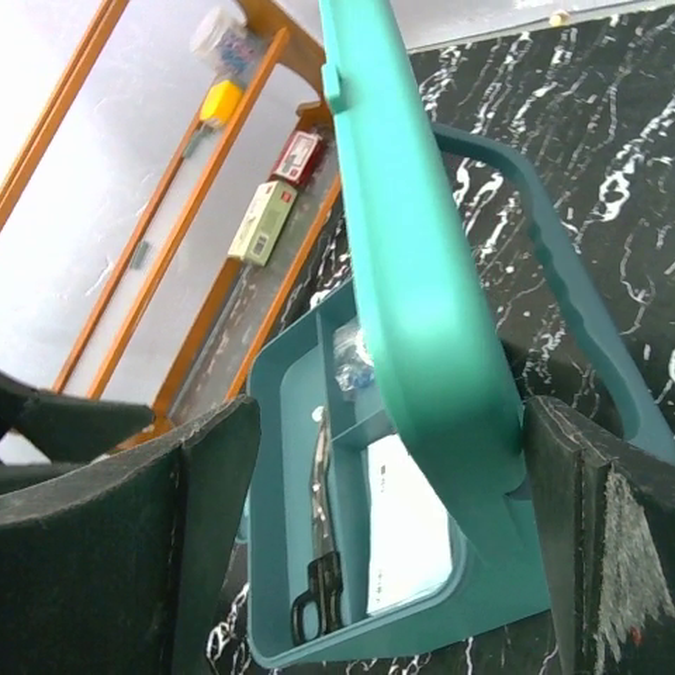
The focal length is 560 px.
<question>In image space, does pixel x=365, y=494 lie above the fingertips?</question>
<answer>No.</answer>
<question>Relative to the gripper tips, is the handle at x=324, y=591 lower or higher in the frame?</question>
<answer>Lower.</answer>
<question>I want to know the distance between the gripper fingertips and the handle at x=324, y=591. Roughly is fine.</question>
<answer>21 centimetres.</answer>
